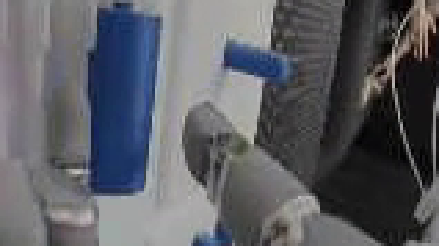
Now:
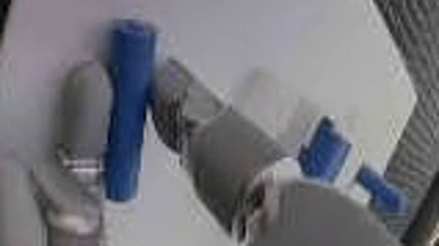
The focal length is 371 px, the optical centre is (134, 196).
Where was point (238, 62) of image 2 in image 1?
out of view
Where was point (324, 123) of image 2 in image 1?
[118, 13]
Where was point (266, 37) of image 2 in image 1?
out of view
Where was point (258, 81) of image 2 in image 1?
out of view
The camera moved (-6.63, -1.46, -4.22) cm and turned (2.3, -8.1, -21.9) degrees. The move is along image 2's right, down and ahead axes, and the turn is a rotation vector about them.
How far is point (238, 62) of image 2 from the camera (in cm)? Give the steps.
Match in image 1: out of view, so can't triangulate
Estimated depth ≈ 15.1 cm
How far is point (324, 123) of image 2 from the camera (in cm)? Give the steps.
Match in image 1: (118, 13)
Lens distortion: too large to triangulate
Estimated depth ≈ 17.8 cm
